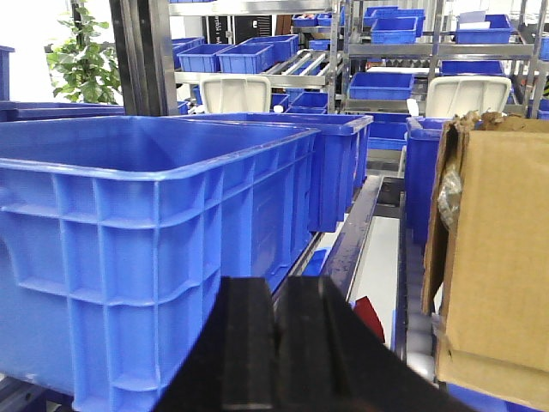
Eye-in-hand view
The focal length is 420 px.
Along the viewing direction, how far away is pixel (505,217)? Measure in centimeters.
The camera is 27.1 cm from pixel (505,217).
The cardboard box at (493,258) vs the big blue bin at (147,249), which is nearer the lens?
The big blue bin is closer to the camera.
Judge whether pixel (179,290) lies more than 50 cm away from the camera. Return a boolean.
false
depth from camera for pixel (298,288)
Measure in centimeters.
Around 10.7 cm.
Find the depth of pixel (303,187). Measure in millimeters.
Looks like 529 mm.
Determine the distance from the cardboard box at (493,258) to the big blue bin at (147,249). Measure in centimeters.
Roughly 21.6 cm.
